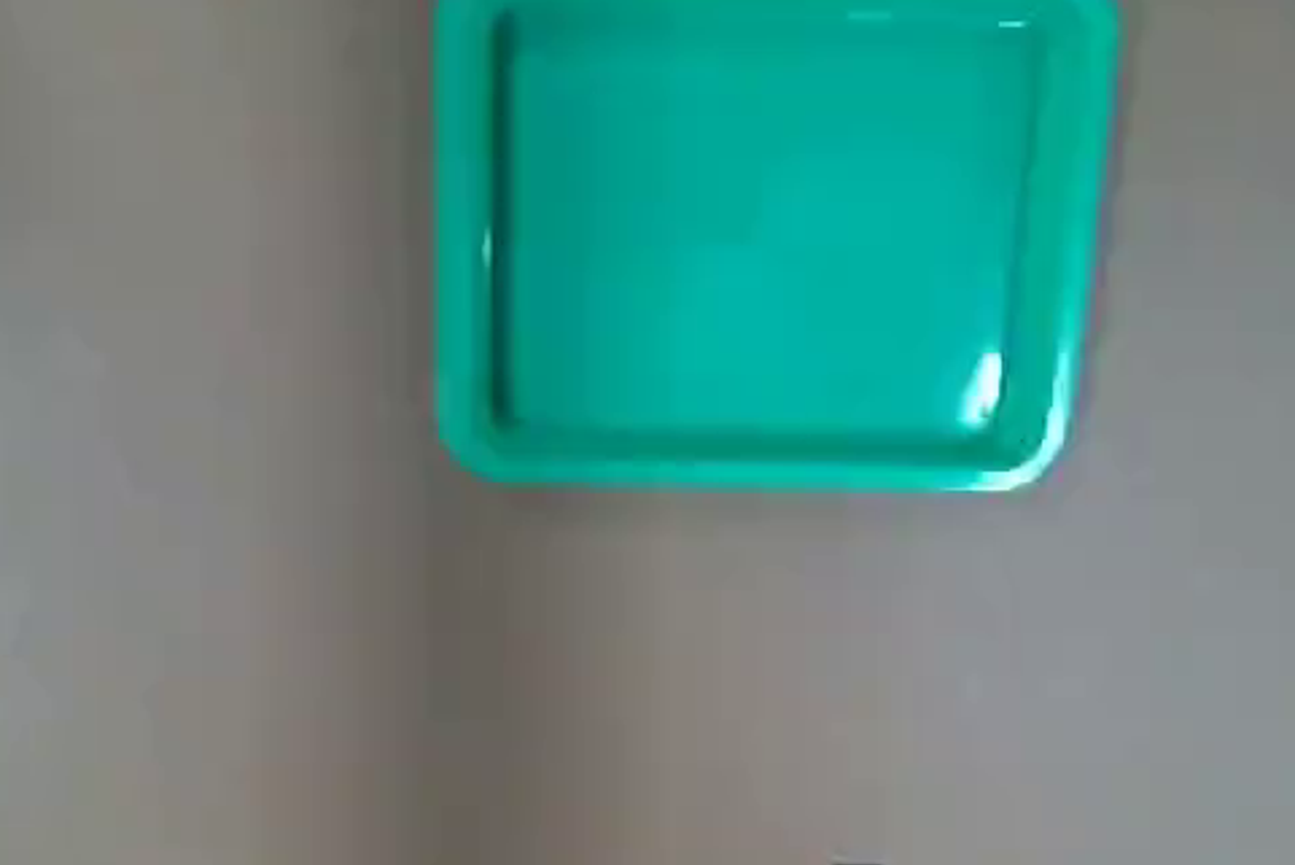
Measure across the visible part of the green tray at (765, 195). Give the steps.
Real span: about 33.9 cm
Opposite edges: (436, 209), (1096, 219)
Apparent span = sqrt((1096 - 436)^2 + (219 - 209)^2) = 660 px
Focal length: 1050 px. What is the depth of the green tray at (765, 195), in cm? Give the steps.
Distance = focal length * real span / apparent span = 1050 * 33.9 / 660 = 53.9 cm
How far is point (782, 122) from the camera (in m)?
0.54
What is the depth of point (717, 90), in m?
0.53
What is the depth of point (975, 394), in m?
0.57
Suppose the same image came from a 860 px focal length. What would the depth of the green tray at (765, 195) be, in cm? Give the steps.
Distance = focal length * real span / apparent span = 860 * 33.9 / 660 = 44.2 cm
